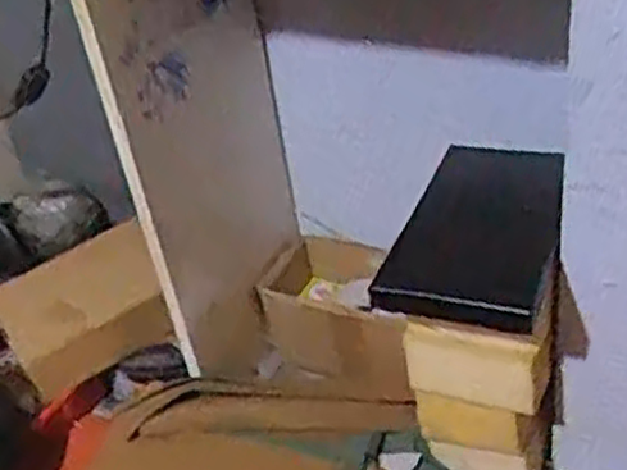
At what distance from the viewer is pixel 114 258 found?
4.218ft

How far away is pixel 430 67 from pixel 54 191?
695 millimetres

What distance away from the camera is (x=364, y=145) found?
120.9 centimetres

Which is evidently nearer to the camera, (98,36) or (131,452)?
(98,36)

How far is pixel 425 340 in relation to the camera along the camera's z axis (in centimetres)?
98.7

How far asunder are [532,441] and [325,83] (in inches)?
19.93

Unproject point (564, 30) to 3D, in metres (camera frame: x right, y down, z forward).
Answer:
(0.220, -0.179, 0.813)

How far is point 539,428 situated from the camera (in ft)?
3.307

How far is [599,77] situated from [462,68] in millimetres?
225

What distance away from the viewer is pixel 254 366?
1.274m

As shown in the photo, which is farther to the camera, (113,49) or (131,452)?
(131,452)

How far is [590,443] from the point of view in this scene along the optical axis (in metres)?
1.048

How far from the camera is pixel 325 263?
1315 mm

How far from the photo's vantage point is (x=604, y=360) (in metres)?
0.977

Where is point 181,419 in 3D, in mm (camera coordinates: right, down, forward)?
(-163, 230, 1160)

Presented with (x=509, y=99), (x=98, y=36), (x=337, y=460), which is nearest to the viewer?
(x=98, y=36)

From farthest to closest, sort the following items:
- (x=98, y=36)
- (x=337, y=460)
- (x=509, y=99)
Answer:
(x=337, y=460), (x=509, y=99), (x=98, y=36)

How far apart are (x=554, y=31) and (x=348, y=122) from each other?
40.6 cm

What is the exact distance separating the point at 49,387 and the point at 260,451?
0.304 meters

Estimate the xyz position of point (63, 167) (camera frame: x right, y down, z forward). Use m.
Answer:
(-0.373, -0.100, 1.440)

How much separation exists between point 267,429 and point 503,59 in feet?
1.746

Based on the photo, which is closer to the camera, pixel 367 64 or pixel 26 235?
pixel 367 64

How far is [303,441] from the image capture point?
115.0cm
